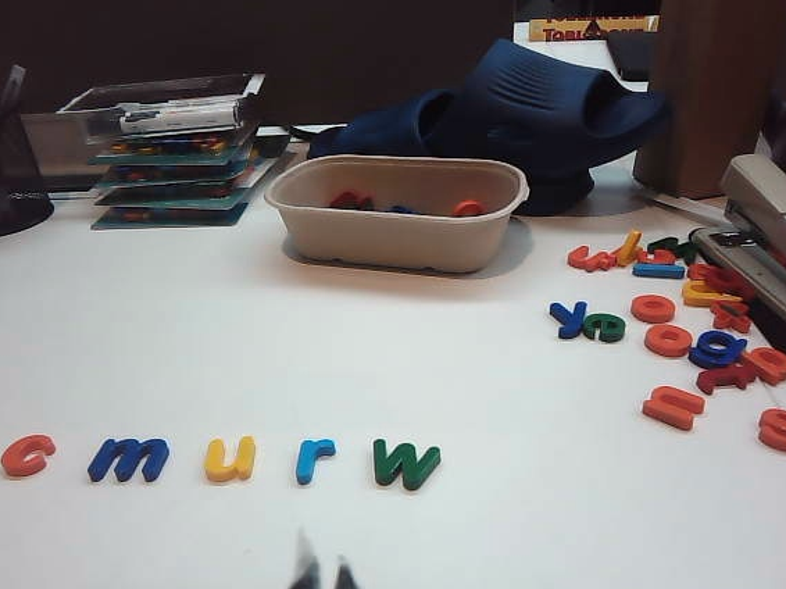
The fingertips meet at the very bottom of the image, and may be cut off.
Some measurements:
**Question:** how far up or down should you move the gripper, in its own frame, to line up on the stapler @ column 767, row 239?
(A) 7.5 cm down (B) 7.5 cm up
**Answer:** (A) 7.5 cm down

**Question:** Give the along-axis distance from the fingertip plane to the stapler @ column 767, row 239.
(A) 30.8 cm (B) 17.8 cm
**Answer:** (A) 30.8 cm

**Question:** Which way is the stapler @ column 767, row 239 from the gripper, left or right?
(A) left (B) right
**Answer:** (B) right

